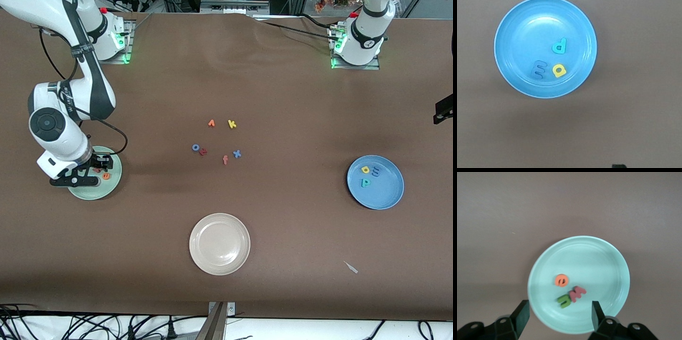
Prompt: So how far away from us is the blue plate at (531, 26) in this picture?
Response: It's 53.7 cm away.

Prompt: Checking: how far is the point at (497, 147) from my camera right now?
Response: Depth: 59.6 cm.

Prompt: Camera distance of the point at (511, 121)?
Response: Roughly 58.4 cm from the viewpoint.

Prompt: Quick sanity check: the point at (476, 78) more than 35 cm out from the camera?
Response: Yes.

